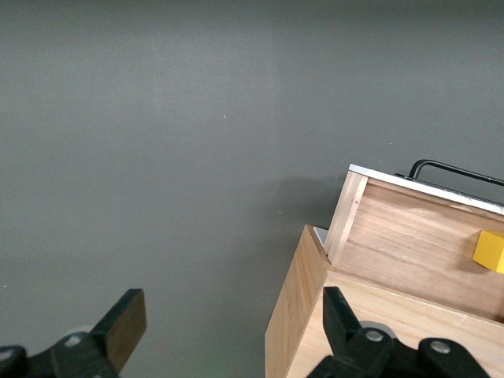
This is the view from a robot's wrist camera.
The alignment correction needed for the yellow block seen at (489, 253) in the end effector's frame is 345 mm to the right and 49 mm down.
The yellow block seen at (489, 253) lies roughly 437 mm from the fingertips.
